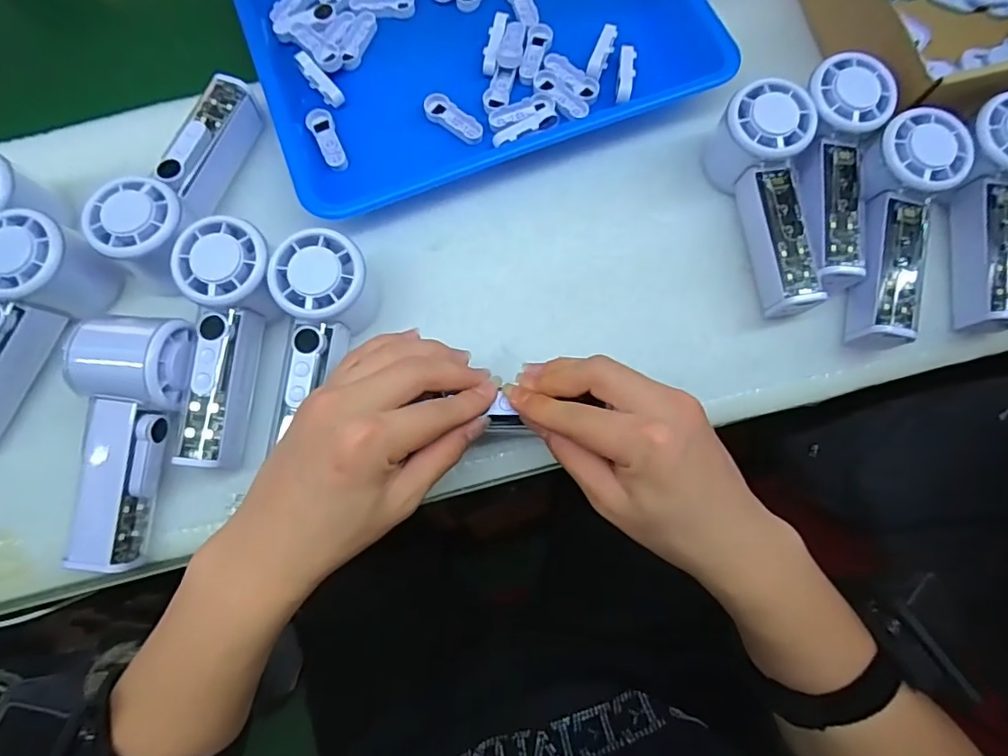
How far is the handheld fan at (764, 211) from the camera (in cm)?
36.6
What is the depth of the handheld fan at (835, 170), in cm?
37.0
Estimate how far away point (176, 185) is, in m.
0.343
